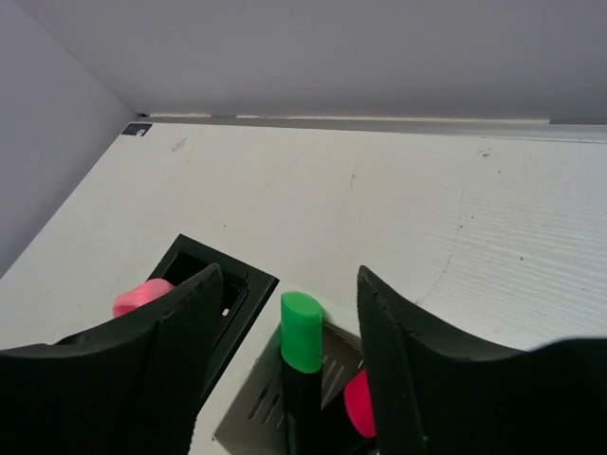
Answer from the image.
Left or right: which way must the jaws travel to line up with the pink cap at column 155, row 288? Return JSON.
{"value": "left"}
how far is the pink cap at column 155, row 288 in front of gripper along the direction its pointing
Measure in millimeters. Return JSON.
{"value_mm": 34}
